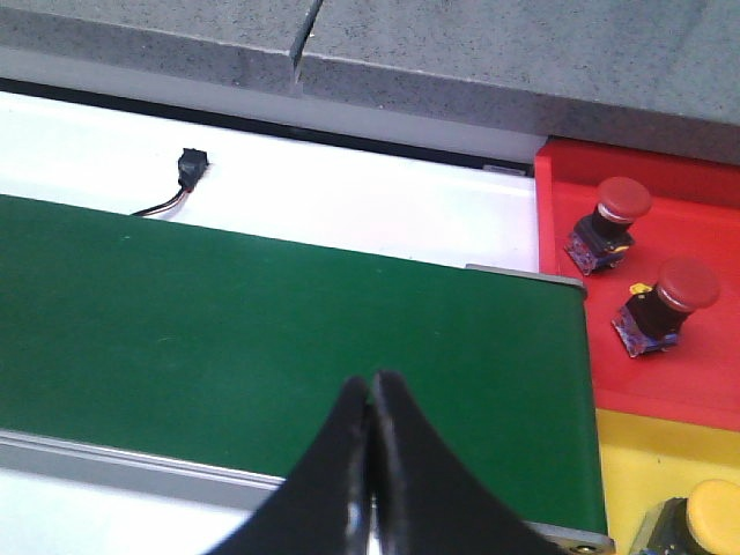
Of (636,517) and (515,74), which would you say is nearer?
(636,517)

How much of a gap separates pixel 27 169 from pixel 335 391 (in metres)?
0.358

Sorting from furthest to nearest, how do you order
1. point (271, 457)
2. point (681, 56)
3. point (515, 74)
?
point (681, 56), point (515, 74), point (271, 457)

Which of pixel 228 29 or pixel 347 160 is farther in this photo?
pixel 347 160

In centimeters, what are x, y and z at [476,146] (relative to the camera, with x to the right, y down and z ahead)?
(10.0, -10.7, 51.5)

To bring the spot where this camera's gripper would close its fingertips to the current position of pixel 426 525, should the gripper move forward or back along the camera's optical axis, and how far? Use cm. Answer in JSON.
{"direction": "back", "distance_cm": 5.2}

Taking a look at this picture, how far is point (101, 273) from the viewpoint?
0.345 m

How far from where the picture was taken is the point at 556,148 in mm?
489

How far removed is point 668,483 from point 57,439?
1.161 feet

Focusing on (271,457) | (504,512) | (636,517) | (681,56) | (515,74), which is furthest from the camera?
(681,56)

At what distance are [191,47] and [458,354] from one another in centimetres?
32.9

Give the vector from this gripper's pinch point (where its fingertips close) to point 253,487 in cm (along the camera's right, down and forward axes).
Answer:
(-5.9, 7.9, 17.0)

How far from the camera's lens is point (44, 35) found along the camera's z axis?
0.483 meters

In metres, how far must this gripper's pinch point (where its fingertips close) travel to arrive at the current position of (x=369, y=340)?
0.215

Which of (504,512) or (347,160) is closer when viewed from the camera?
(504,512)

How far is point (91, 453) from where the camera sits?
11.30 inches

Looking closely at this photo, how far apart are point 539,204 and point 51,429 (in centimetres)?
36.9

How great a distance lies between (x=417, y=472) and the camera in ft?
0.253

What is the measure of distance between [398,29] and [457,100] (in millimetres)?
84

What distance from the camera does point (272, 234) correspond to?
0.464 metres

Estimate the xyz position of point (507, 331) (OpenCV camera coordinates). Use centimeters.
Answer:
(8.4, 4.0, 34.1)

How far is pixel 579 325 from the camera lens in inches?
13.69

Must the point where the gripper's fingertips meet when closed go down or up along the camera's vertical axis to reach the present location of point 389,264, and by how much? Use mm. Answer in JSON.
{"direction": "up", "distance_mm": 32}

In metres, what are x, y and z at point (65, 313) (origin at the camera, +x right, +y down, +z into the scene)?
(-0.171, 0.028, 0.327)

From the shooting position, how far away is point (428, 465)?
7.9 cm

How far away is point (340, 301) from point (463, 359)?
0.263 ft

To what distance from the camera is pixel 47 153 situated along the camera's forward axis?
1.648 ft
